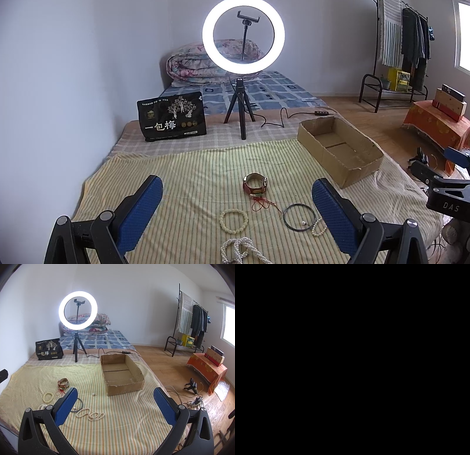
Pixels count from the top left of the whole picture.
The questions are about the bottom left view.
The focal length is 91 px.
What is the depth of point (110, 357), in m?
0.55
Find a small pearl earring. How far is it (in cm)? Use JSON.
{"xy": [93, 394], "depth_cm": 35.0}
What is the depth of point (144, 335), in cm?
190.3
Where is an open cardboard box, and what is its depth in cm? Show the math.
Position in the image: (122, 373)
Opposite edges: (103, 376), (140, 368)
Span in pixels = sqrt((140 - 103)**2 + (376 - 368)**2) = 38 px
Physical span ~ 18.6 cm
Depth = focal length * physical span / span in pixels = 91 * 18.6 / 38 = 44.5 cm
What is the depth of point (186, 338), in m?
1.54
